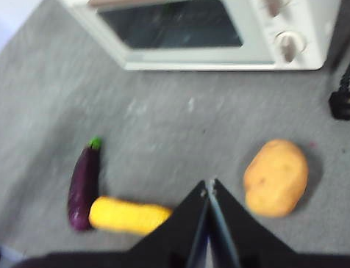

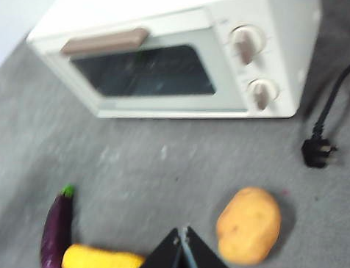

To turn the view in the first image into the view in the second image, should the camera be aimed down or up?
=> Up
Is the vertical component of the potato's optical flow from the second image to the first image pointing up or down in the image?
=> Up
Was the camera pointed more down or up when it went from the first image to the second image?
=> Up
